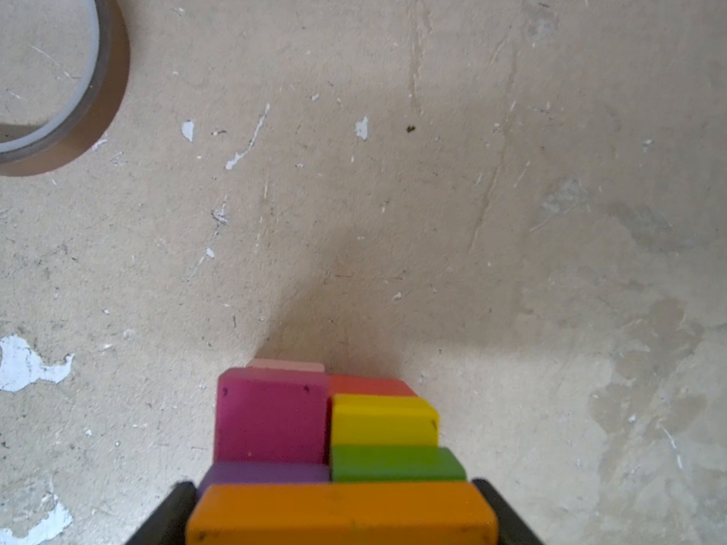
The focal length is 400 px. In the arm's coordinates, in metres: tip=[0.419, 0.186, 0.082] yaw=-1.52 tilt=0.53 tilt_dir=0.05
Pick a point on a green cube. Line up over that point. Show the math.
Green cube: pixel (400, 471)
Going straight down, the gripper lands at: (326, 506)
Gap right in the picture ~ 0.017 m
Gap up in the picture ~ 0.009 m
Picture right, in the arm's axes = (cos(yaw), sin(yaw)) = (cos(-1.52), sin(-1.52)) = (0.051, -0.999)
Picture up, in the arm's axes = (-sin(yaw), cos(yaw)) = (0.999, 0.051)
Move = gap right * picture right + gap up * picture up = 0.017 * (0.051, -0.999) + 0.009 * (0.999, 0.051) = (0.010, -0.017) m
Goal = tip + move = (0.419, 0.186) + (0.010, -0.017) = (0.429, 0.169) m
Length of the move = sqrt(0.010**2 + (-0.017)**2) = 0.01972 m
Lined up to begin with (within 0.02 m)? 0.01972 < 0.02, so yes
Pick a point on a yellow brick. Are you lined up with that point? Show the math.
Yellow brick: pixel (369, 419)
Going straight down, the gripper lands at: (326, 506)
Gap right in the picture ~ 0.012 m
Gap up in the picture ~ 0.017 m
Picture right, in the arm's axes = (cos(yaw), sin(yaw)) = (cos(-1.52), sin(-1.52)) = (0.051, -0.999)
Picture up, in the arm's axes = (-sin(yaw), cos(yaw)) = (0.999, 0.051)
Move = gap right * picture right + gap up * picture up = 0.012 * (0.051, -0.999) + 0.017 * (0.999, 0.051) = (0.018, -0.011) m
Goal = tip + move = (0.419, 0.186) + (0.018, -0.011) = (0.437, 0.175) m
Length of the move = sqrt(0.018**2 + (-0.011)**2) = 0.021 m
Lined up (within 0.02 m)? 0.021 >= 0.02, so no
